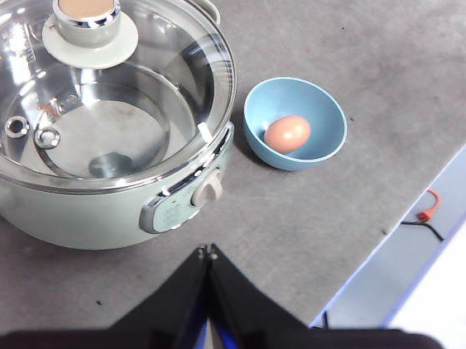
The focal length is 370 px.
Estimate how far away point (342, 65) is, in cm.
55.2
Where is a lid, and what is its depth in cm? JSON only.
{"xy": [58, 124], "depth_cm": 39.6}
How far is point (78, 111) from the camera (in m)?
0.402
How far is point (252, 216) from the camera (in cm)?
41.9
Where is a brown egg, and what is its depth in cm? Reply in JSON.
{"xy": [286, 135], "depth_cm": 42.0}
